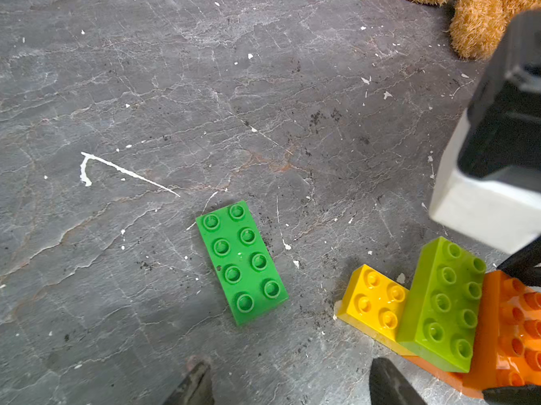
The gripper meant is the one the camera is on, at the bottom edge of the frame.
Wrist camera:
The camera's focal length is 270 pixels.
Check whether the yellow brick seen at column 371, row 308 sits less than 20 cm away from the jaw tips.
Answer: yes
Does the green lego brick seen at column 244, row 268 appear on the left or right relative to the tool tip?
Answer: The answer is left.
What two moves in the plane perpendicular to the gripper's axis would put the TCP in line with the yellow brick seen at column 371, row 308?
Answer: The gripper should go 4.5 cm to the right and 2.2 cm down.
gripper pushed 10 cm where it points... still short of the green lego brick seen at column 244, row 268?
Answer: no
